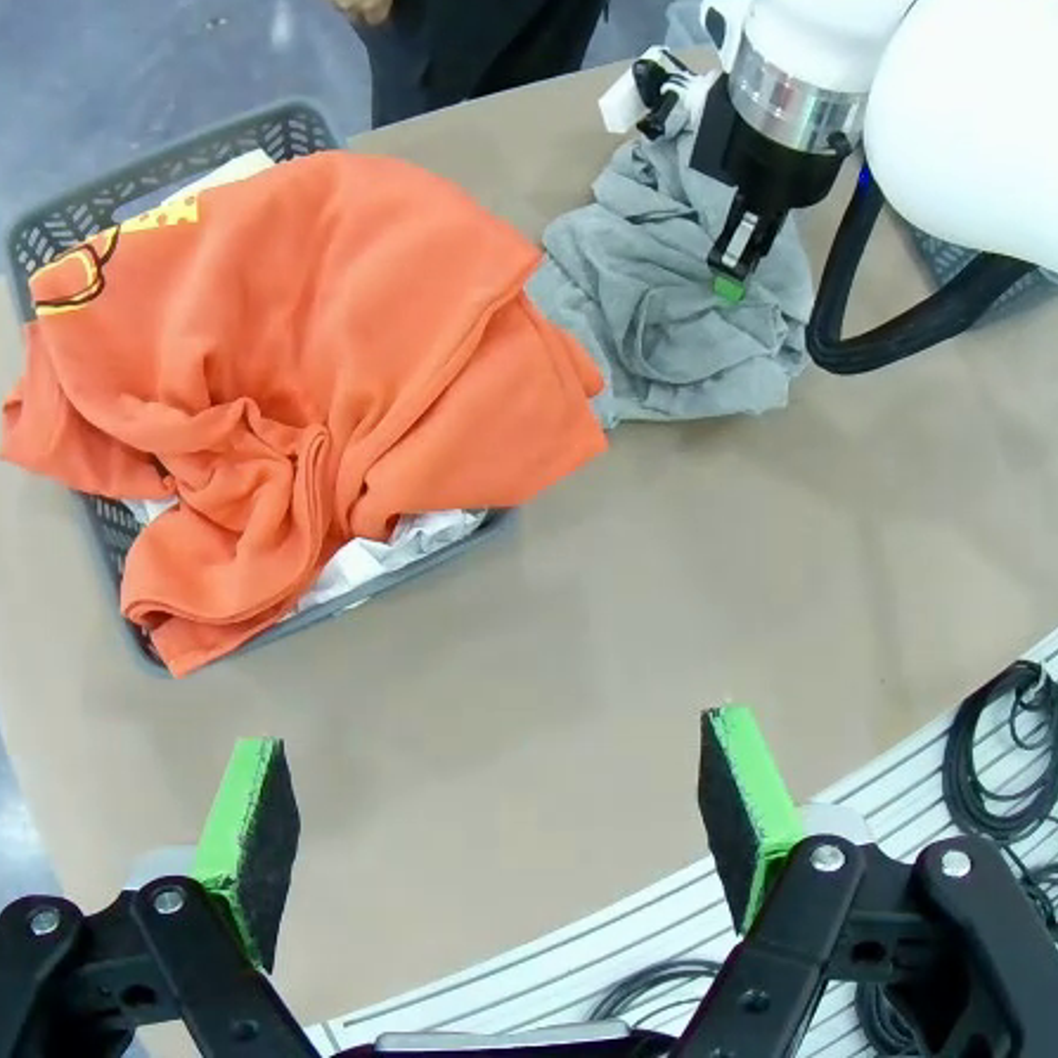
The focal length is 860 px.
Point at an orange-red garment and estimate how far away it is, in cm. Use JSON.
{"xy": [306, 349], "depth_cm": 43.6}
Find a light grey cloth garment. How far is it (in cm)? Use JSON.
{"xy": [621, 278], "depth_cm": 58.9}
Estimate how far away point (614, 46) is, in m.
1.713
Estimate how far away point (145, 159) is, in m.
0.492
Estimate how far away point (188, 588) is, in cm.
41.7
